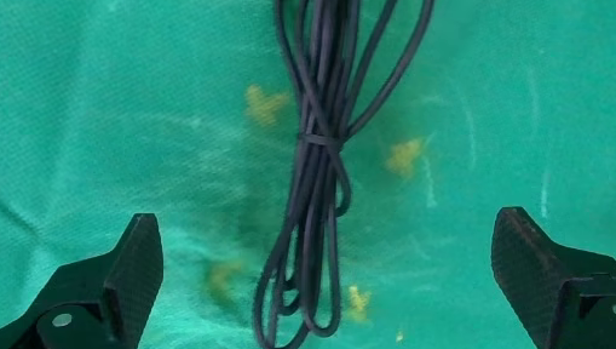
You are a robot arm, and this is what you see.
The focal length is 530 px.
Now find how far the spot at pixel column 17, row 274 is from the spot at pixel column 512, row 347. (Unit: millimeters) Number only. 203
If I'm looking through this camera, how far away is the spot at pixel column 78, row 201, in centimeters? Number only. 15.8
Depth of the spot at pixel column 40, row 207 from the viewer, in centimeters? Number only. 15.4
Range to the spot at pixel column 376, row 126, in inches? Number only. 7.3
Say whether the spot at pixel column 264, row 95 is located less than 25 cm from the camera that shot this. Yes
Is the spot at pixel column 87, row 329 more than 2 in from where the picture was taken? Yes
